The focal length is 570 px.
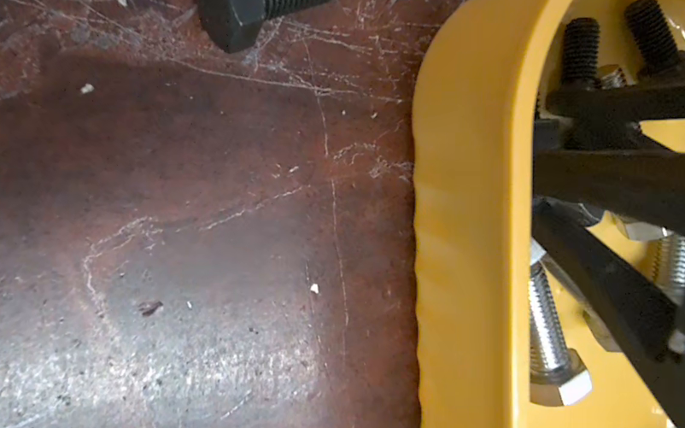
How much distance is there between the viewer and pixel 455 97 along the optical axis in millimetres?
170

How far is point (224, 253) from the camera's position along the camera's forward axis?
0.184m

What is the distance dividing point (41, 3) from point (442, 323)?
0.152m

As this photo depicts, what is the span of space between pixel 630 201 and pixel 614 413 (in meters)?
0.162

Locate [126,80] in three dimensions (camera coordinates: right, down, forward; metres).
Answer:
(-0.064, -0.037, 0.160)

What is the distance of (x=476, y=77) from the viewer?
0.161 metres

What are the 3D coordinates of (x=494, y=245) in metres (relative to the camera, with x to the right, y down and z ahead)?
(0.038, 0.007, 0.159)

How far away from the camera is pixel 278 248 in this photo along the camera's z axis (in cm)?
19.3

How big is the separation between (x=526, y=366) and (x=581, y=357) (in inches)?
3.73

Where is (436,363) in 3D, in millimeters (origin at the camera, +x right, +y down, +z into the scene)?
(30, 47, 205)

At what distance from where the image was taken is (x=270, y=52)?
0.585 feet

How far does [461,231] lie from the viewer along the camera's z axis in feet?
0.578

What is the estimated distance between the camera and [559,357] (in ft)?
0.768

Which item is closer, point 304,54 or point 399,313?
point 304,54

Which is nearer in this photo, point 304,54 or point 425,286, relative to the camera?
point 304,54

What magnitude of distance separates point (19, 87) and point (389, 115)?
119 mm

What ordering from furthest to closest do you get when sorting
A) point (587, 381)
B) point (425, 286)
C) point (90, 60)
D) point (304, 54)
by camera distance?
point (587, 381), point (425, 286), point (304, 54), point (90, 60)

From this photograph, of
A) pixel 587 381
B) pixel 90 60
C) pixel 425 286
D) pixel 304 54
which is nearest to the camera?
pixel 90 60

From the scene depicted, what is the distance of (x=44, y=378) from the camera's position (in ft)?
0.543

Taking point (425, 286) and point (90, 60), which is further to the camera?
point (425, 286)

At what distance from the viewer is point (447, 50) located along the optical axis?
0.180 m
